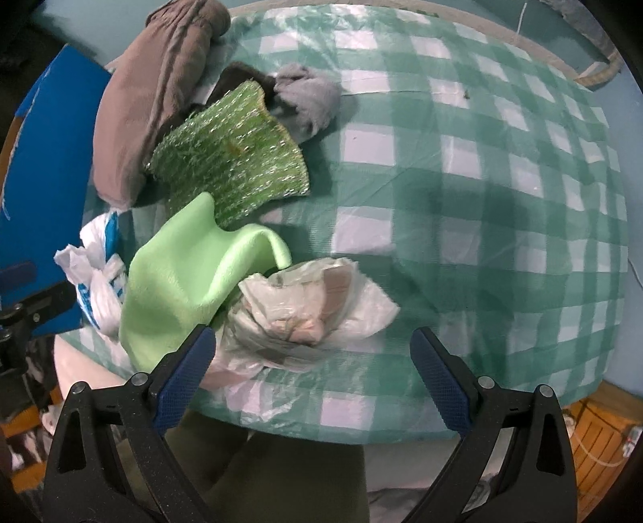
Depth estimate for the point at [474, 205], please. Approximately 5.4 in.
Find the depth of the point at [127, 159]. Approximately 5.4 in.
Checking: how far is the point at [334, 110] from my camera right now? Approximately 5.2 in.
Along the optical axis, what's the offset from the point at [285, 290] to the point at [461, 81]? Approximately 1.4 in.
